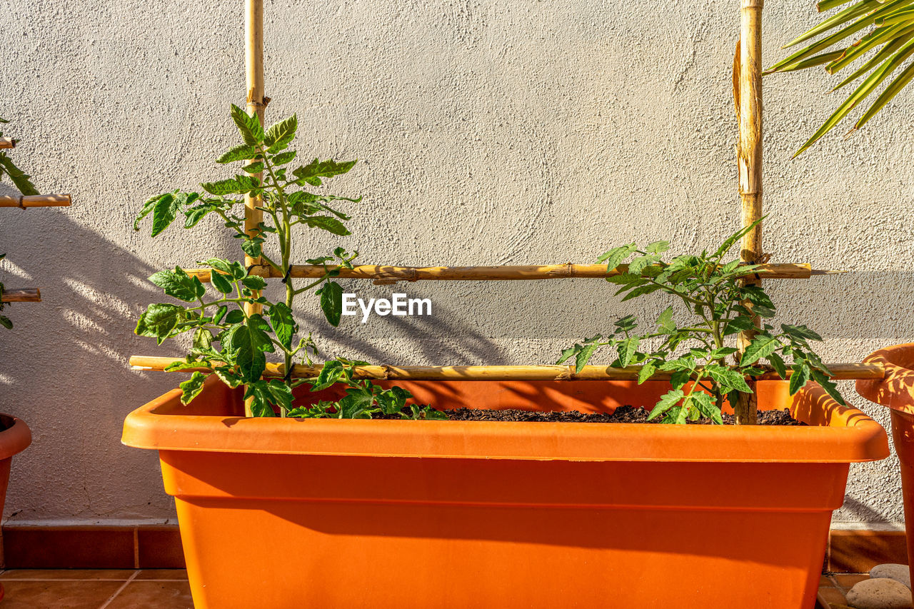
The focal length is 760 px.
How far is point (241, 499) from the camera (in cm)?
78.3
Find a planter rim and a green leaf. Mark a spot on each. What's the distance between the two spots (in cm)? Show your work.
Planter rim: at (522, 437), depth ≈ 74.2 cm
Green leaf: at (250, 345), depth ≈ 78.8 cm
Offset in the image plane ≈ 29.1 cm
Depth offset = 78.8 - 74.2 = 4.6 cm
Total distance = √(offset in the image plane² + depth offset²) = √(29.1² + 4.6²) = 29.5 cm
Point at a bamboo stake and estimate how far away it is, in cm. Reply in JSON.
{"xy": [503, 372], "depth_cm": 90.2}
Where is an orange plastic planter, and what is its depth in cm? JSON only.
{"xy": [502, 500], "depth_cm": 77.1}
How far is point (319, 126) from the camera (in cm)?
112.1
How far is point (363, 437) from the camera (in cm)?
74.7
